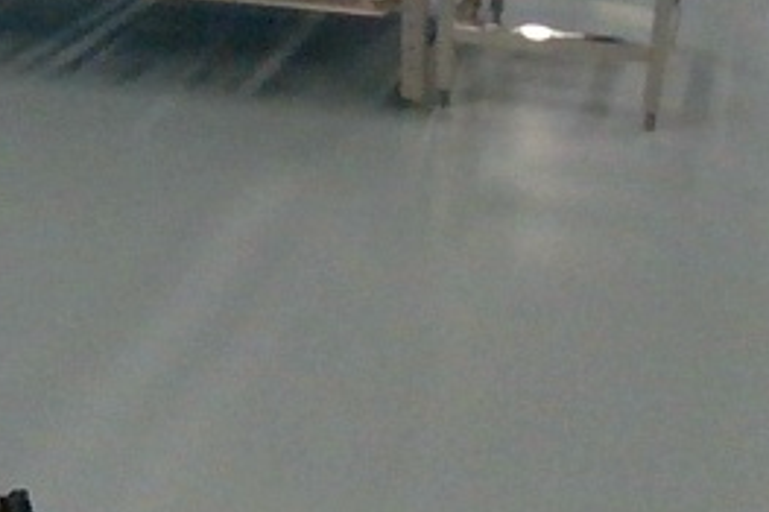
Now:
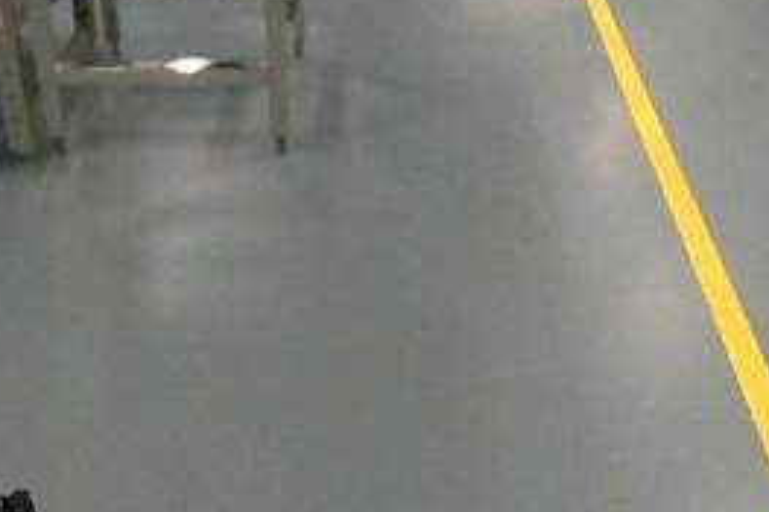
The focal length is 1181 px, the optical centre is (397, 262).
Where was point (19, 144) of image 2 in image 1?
[410, 91]
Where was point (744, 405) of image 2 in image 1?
out of view
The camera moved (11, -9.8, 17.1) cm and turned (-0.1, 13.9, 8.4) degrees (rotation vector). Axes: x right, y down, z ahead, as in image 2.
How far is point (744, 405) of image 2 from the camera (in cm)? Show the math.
Same point in image 1: out of view, so can't triangulate
Estimated depth ≈ 173.8 cm
